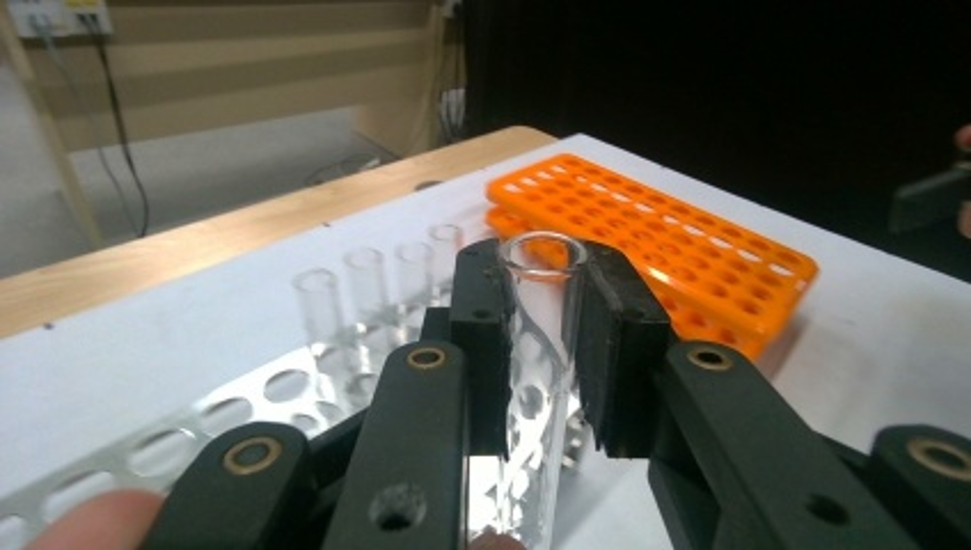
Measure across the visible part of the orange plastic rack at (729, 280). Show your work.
Physical size ~ 23.9 cm
Opposite edges: (492, 185), (789, 316)
Apparent size = sqrt((789 - 492)**2 + (316 - 185)**2) = 325 px
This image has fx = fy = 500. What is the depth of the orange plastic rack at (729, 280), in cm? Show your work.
Distance = focal length * physical size / apparent size = 500 * 23.9 / 325 = 36.8 cm
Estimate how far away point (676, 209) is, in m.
0.423
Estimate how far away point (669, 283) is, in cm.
33.3
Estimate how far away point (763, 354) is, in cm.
35.7
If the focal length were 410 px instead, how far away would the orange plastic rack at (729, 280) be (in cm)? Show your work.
Distance = focal length * physical size / apparent size = 410 * 23.9 / 325 = 30.2 cm
